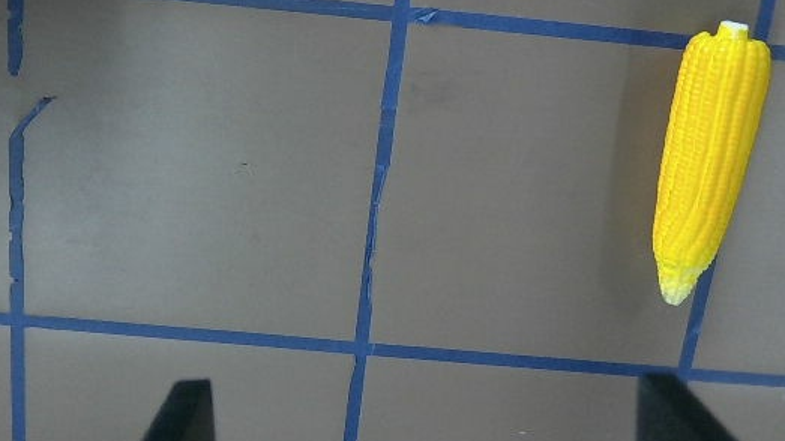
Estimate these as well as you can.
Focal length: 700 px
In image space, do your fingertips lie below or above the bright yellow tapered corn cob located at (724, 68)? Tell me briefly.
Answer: In the picture, the fingertips are below the bright yellow tapered corn cob located at (724, 68).
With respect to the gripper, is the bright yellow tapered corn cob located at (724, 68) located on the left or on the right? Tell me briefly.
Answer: Right.
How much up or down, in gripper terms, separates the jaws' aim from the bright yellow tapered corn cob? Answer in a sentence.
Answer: Offset is 0.075 m up.
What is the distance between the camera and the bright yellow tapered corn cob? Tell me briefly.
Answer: Roughly 0.414 m from the viewpoint.
